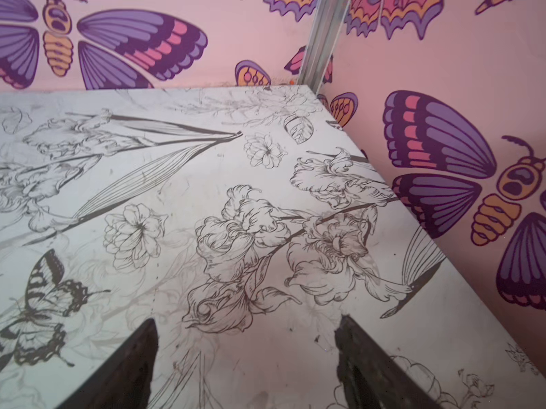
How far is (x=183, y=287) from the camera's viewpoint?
182mm

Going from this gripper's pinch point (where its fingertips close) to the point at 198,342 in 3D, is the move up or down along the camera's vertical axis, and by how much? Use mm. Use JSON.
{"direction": "down", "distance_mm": 44}

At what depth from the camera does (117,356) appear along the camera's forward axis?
6.9 centimetres

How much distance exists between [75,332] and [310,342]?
170mm

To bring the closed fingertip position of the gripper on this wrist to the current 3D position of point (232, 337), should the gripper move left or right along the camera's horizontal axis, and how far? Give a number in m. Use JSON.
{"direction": "left", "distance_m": 0.021}

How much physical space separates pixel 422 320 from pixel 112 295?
10.04 inches

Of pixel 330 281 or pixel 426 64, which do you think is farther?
pixel 426 64

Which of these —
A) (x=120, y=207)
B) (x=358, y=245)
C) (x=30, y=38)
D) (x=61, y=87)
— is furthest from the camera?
(x=61, y=87)

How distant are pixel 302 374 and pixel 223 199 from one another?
0.16 meters

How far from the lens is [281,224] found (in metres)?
0.24

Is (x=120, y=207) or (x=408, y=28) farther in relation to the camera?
(x=408, y=28)

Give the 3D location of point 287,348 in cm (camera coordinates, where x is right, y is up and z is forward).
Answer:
(1.0, -9.9, 17.5)

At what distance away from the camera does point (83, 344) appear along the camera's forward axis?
0.475ft

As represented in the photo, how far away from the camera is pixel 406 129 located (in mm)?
312

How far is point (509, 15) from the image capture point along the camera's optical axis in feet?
0.71

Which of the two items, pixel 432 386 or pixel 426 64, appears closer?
pixel 432 386

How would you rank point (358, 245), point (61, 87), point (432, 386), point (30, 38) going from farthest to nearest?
point (61, 87), point (30, 38), point (358, 245), point (432, 386)

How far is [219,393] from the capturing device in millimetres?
149

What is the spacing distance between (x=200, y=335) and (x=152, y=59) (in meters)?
0.38

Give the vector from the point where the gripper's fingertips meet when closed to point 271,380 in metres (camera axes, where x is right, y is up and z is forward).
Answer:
(0.008, -0.064, 0.065)

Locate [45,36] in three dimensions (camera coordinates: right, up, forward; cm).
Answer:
(-30.9, 21.3, 27.5)

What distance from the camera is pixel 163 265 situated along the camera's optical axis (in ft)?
0.62

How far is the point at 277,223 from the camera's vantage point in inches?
9.42

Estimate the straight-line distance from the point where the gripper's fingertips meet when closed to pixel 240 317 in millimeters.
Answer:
91

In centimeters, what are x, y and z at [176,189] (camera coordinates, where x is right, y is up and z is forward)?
(-10.5, 1.5, 23.7)

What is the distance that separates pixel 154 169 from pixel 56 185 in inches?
3.71

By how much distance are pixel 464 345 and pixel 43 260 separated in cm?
34.9
